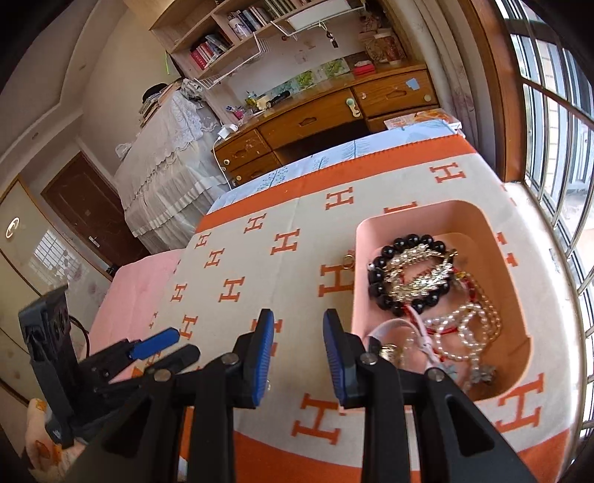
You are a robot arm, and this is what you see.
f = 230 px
<question>distance camera the spot at pixel (217,98)</question>
<answer>115 centimeters</answer>
<question>Looking at this photo, would you say the spot at pixel (459,362) is nearer to the camera than the spot at pixel (443,206)?</question>
<answer>Yep</answer>
<question>From the camera, how far is the spot at pixel (244,370)?</question>
<answer>7 centimeters</answer>
